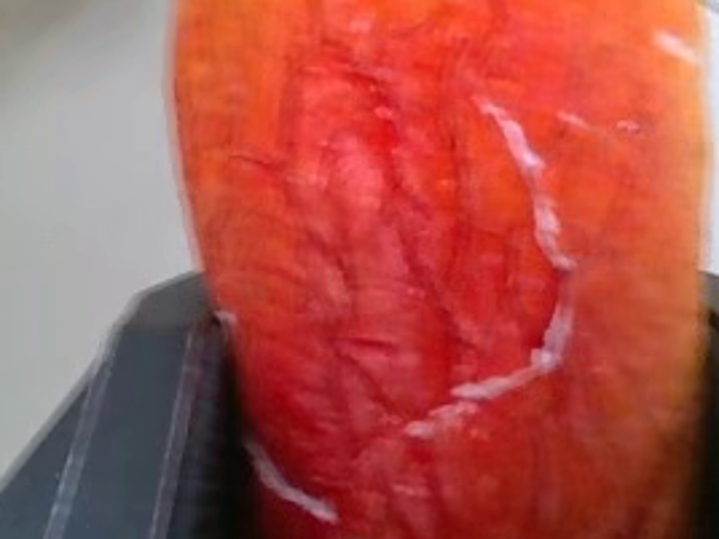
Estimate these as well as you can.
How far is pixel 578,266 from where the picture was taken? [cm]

6.2 centimeters

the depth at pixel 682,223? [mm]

65 millimeters

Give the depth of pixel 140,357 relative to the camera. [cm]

6.5 centimeters

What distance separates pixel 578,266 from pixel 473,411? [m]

0.010 meters

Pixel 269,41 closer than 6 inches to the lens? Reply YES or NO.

YES

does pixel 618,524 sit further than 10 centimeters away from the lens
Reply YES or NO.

NO

